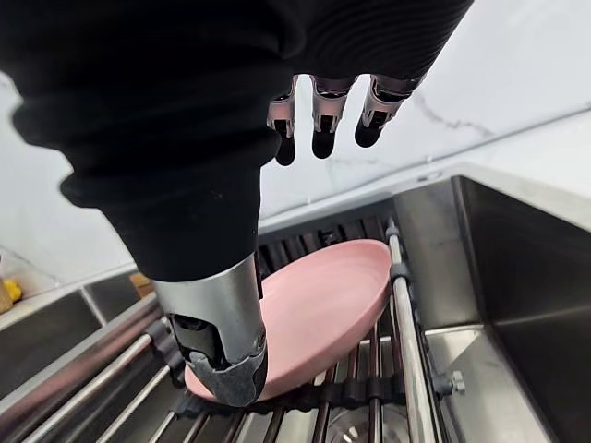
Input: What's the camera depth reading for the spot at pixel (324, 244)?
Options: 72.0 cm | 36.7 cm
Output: 36.7 cm
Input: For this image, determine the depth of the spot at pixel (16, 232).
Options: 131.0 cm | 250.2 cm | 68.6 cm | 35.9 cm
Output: 68.6 cm
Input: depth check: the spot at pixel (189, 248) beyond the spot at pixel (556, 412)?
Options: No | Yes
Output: No
